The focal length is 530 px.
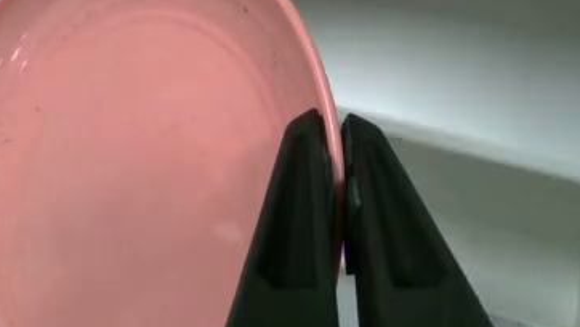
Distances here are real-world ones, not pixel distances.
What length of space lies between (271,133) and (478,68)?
18.4cm

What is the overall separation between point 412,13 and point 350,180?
227 millimetres

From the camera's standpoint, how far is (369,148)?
10.6cm

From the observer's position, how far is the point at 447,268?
81 millimetres

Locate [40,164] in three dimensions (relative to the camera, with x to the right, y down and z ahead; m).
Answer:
(-0.085, 0.001, 0.179)

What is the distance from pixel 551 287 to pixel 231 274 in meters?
0.44

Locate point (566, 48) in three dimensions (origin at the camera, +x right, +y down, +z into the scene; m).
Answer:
(0.151, -0.062, 0.277)

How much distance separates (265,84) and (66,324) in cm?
10.2

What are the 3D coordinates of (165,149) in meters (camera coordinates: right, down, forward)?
(-0.037, -0.004, 0.156)

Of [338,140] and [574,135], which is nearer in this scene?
[338,140]

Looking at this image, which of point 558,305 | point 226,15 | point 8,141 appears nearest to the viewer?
point 226,15

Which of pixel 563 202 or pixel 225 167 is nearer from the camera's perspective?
pixel 225 167

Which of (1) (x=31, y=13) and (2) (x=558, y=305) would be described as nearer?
(1) (x=31, y=13)

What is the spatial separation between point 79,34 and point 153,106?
3.9 centimetres

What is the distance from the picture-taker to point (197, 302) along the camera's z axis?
146mm

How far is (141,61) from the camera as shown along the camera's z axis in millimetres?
160

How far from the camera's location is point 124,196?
16.2cm

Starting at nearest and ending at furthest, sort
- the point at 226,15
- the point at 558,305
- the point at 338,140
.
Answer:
the point at 338,140 < the point at 226,15 < the point at 558,305

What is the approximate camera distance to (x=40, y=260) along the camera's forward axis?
17.6 centimetres

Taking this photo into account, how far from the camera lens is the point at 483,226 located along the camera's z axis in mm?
515

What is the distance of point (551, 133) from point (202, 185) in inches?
7.64

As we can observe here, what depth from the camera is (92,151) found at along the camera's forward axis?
0.556 feet

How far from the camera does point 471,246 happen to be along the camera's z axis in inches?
20.14
